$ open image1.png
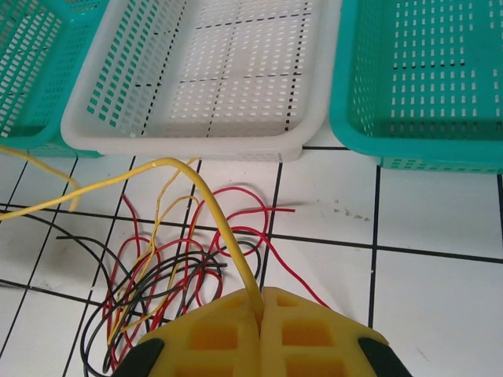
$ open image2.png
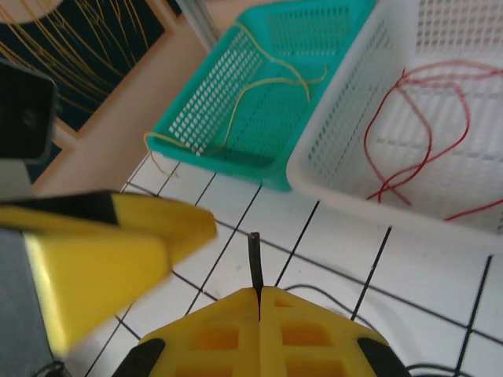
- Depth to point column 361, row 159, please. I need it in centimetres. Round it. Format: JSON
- {"answer_cm": 43}
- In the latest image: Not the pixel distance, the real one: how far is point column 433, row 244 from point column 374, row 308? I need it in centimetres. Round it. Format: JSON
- {"answer_cm": 10}
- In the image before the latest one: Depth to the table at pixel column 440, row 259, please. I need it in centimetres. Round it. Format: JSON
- {"answer_cm": 26}
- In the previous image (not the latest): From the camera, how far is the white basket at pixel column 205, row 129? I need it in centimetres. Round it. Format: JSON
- {"answer_cm": 38}
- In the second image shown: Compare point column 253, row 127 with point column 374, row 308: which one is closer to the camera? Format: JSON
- {"answer": "point column 374, row 308"}
